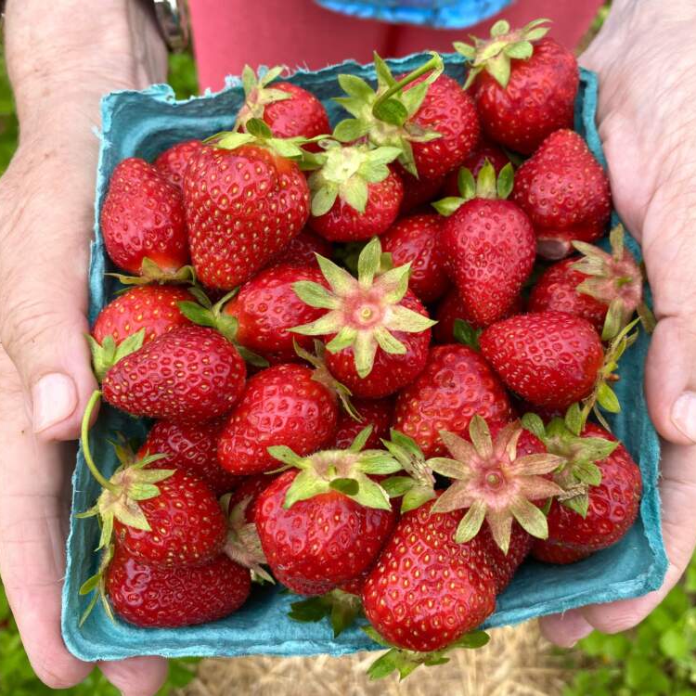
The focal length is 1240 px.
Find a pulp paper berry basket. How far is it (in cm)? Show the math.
Position in the image: (271, 606)
Edges: (99, 165), (517, 620)
Span in the image = √((517 − 99)² + (620 − 165)²) = 618 px
Physical span ≈ 16.4 cm
Distance from the camera = focal length × physical span ÷ span in the image = 1240 × 16.4 ÷ 618 = 32.9 cm
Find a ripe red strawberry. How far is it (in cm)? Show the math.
Position in the image: (487, 247)
Edges: (483, 169), (491, 323)
Span in the image = √((491 − 483)² + (323 − 169)²) = 154 px
Physical span ≈ 4.0 cm
Distance from the camera = focal length × physical span ÷ span in the image = 1240 × 4.0 ÷ 154 = 32.2 cm
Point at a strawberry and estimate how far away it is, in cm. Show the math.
Position in the image: (243, 204)
Edges: (217, 286), (265, 126)
Span in the image = √((265 − 217)² + (286 − 126)²) = 167 px
Physical span ≈ 4.2 cm
Distance from the camera = focal length × physical span ÷ span in the image = 1240 × 4.2 ÷ 167 = 31.2 cm
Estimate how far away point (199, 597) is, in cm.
32.1
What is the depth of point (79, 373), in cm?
31.8
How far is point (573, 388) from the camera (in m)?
0.310
